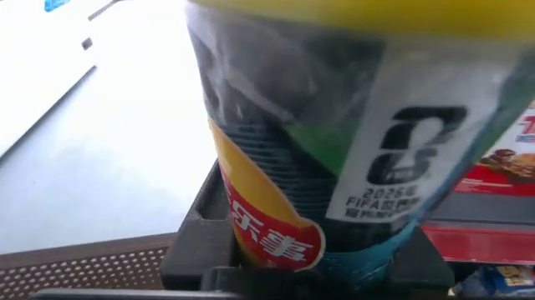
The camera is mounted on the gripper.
Need depth of pixel (500, 229) from the camera. Tell me briefly. Maybe 11.3 inches.
What's the distance to pixel (474, 251) from the camera position? Tell me briefly. About 11.3 inches.
Pixel (491, 252): more than 7 inches from the lens or not? Answer yes or no. yes
Would pixel (466, 236) be more than 20 inches from the camera in this shot? Answer yes or no. no
How far back from the lens is pixel (503, 236)? Tell me briefly. Close to 11.2 inches.
Measure pixel (503, 236) to pixel (500, 229), straight line. Tell me briefly. roughly 0.3 inches
